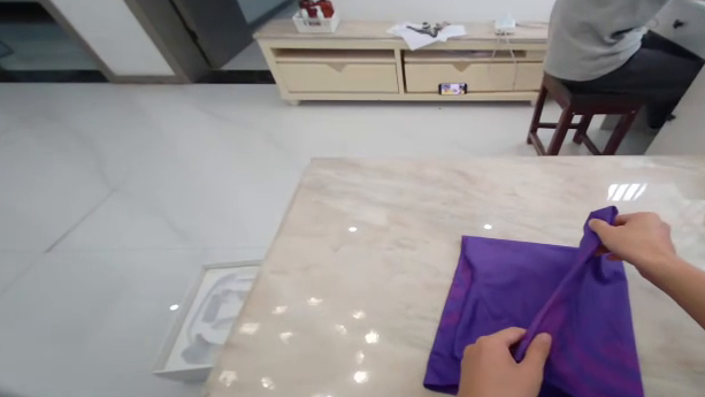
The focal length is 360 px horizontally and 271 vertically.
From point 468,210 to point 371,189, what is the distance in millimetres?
209

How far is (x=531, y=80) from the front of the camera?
177.0 centimetres

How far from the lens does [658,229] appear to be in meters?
0.332

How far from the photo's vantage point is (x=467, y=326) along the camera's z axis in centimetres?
45.4

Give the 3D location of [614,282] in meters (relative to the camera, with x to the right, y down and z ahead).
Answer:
(0.391, 0.167, 0.450)

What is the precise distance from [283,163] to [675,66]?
177.6 cm

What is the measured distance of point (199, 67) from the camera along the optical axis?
8.743ft

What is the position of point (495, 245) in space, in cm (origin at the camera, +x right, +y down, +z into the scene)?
(24.2, 10.6, 56.5)

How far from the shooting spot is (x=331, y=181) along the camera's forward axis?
796mm

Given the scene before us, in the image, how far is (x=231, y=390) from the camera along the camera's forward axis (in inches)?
18.48

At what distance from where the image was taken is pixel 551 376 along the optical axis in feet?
1.054

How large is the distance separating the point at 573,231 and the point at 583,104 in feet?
2.696

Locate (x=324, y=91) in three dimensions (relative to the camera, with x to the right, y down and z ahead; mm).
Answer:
(-113, -739, 2040)

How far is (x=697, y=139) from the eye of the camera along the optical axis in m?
0.917

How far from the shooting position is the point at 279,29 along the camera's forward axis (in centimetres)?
183.3
